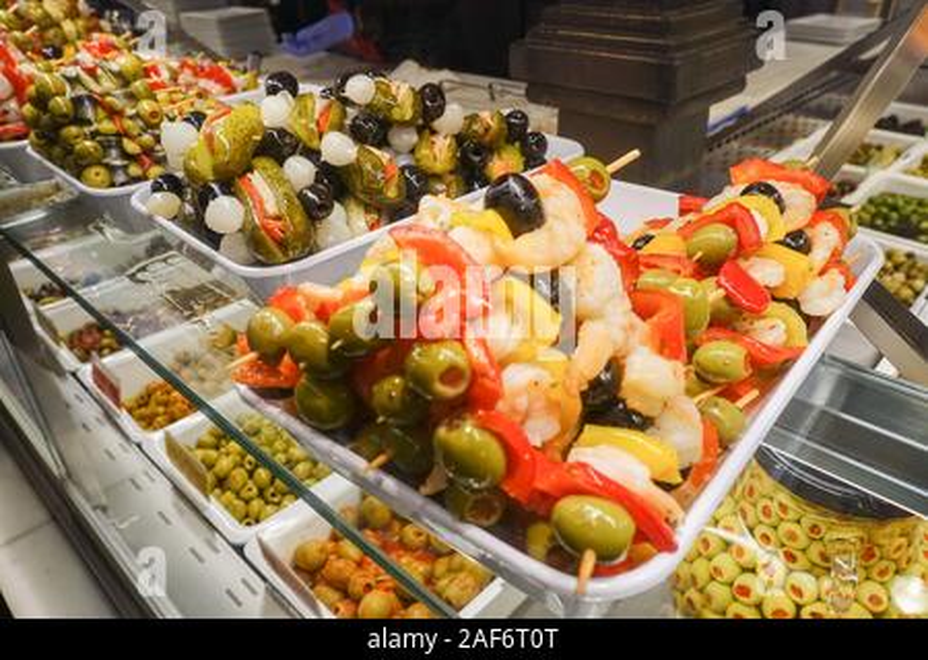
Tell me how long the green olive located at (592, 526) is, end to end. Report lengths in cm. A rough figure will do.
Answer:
It measures roughly 3 centimetres.
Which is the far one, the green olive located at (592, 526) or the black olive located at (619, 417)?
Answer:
The black olive is more distant.
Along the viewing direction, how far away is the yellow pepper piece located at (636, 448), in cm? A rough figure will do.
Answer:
It's roughly 39 centimetres from the lens.
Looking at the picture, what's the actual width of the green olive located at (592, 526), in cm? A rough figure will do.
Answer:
2 centimetres, roughly.
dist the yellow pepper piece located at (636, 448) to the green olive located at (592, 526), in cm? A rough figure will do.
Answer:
Roughly 5 centimetres in a straight line.
